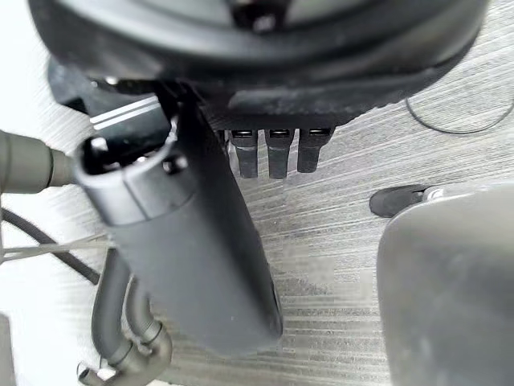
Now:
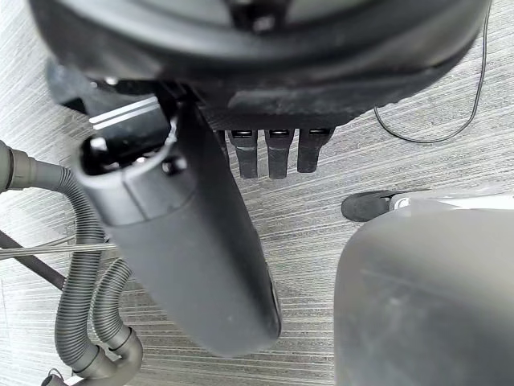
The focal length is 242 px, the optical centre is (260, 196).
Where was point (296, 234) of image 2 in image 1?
[321, 231]
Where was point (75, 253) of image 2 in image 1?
[108, 250]
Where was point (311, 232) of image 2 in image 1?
[336, 228]
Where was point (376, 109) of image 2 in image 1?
[405, 101]
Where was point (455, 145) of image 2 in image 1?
[495, 136]
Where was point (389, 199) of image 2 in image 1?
[422, 193]
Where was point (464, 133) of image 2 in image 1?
[504, 123]
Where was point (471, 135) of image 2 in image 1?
[512, 125]
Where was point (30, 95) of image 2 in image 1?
hidden
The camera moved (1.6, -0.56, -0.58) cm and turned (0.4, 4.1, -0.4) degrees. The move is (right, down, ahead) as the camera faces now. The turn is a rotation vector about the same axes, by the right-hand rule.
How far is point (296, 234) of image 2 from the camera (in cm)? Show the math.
Same point in image 1: (321, 231)
Lens distortion: small
With the camera's turn undone = (321, 231) rotated by (-0.4, -4.1, 0.4) degrees = (303, 233)
Parallax in x = 303 - 296 = 7 px, too small to triangulate
Depth by eye ~ 62.9 cm
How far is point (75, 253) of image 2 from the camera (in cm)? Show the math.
Same point in image 1: (108, 250)
Lens distortion: small
With the camera's turn undone = (108, 250) rotated by (-0.4, -4.1, 0.4) degrees = (82, 253)
Parallax in x = 82 - 75 = 7 px, too small to triangulate
Depth by eye ~ 44.5 cm
